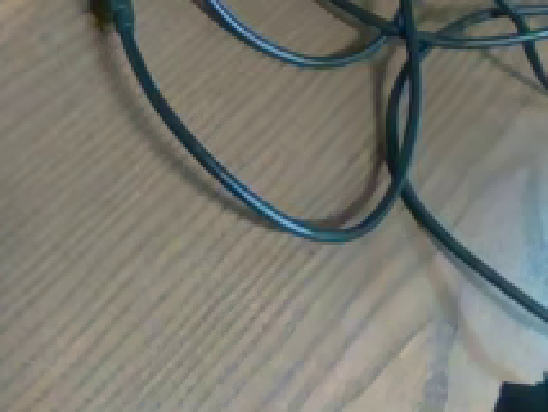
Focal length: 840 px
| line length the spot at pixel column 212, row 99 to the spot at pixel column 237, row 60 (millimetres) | 23 |
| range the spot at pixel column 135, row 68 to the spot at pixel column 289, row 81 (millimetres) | 70 |
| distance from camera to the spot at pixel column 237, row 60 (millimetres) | 315 |
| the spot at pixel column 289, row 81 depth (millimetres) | 325 |
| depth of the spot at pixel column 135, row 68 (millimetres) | 279 |
